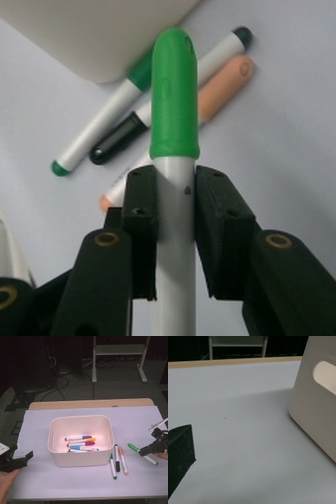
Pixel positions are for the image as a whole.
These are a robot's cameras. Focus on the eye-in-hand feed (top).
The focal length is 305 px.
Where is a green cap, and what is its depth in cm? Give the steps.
Location: (172, 98)
Opposite edges: (153, 93), (196, 93)
Apparent size = 196 - 153 = 43 px
Physical size ≈ 1.5 cm
Depth = focal length × physical size / apparent size = 305 × 1.5 / 43 = 10.6 cm
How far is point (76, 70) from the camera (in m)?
0.213
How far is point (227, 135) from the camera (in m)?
0.196
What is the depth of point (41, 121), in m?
0.263
